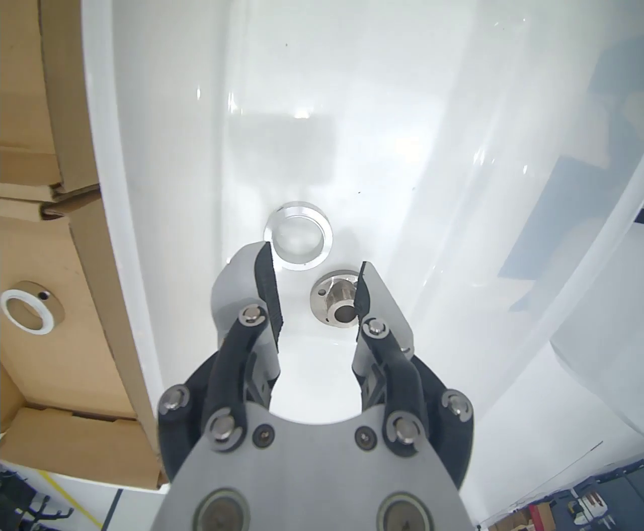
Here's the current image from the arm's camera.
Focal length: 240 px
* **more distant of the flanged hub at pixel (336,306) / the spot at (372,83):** The flanged hub at pixel (336,306).
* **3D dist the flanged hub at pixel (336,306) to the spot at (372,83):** 15 centimeters.
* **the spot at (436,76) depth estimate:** 14 centimeters.
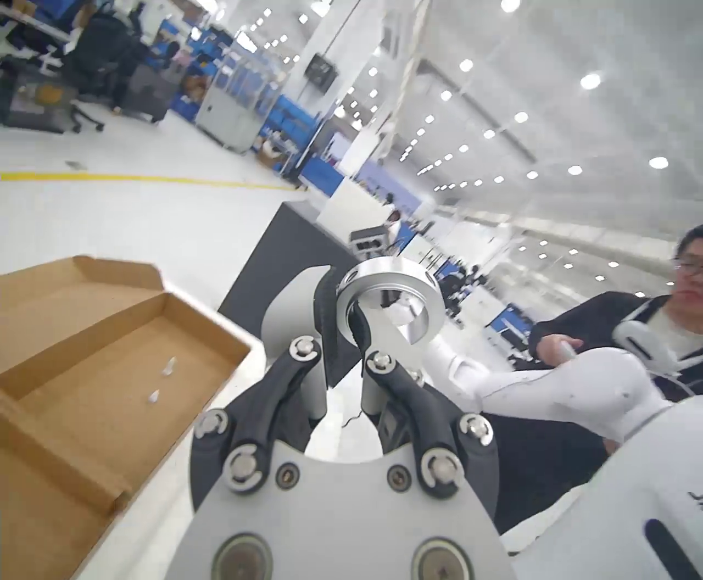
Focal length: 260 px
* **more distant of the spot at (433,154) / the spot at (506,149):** The spot at (433,154).
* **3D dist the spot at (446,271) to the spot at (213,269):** 500 centimeters.
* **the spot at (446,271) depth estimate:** 579 centimeters.
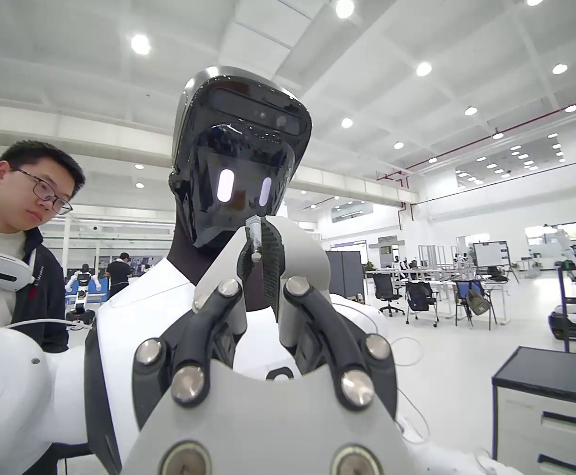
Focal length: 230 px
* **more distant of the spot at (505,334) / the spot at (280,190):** The spot at (505,334).
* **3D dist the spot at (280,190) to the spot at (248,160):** 6 centimeters.
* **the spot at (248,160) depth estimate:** 26 centimeters.
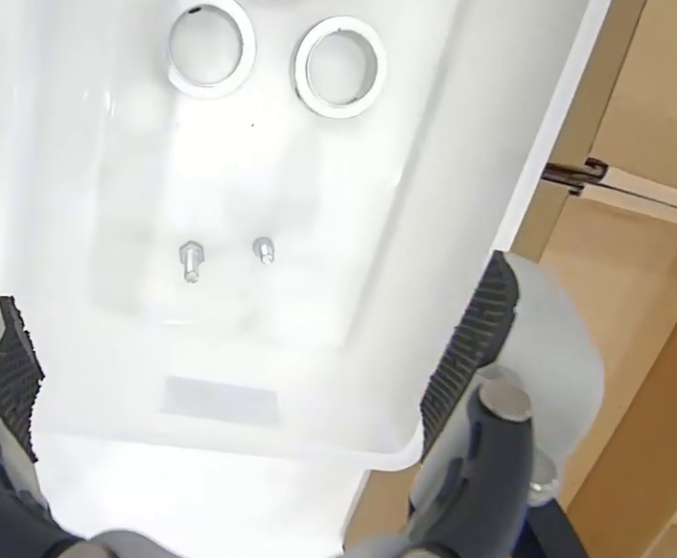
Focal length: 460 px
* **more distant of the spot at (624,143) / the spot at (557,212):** The spot at (624,143).
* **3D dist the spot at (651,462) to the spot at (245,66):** 42 centimeters.
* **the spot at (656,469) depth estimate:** 38 centimeters.
